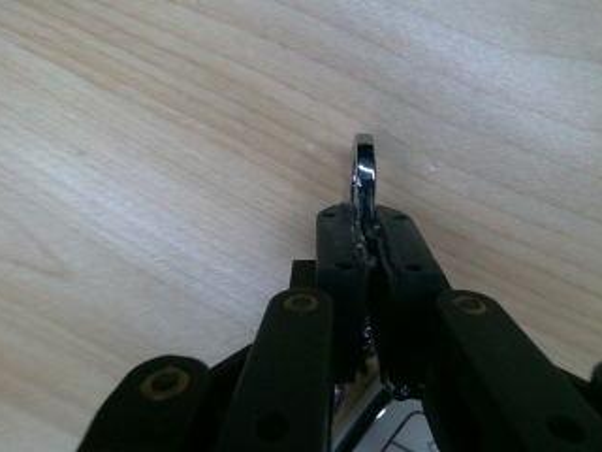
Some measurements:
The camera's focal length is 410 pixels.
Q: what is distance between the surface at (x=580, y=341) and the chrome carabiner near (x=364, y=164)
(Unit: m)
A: 0.083
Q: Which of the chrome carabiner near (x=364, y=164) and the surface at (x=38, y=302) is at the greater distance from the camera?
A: surface at (x=38, y=302)
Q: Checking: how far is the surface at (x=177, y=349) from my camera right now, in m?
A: 0.116
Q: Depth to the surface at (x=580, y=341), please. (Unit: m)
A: 0.109
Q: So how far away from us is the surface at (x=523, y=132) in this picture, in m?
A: 0.103
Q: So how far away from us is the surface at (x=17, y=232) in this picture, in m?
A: 0.115
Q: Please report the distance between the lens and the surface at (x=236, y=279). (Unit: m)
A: 0.113
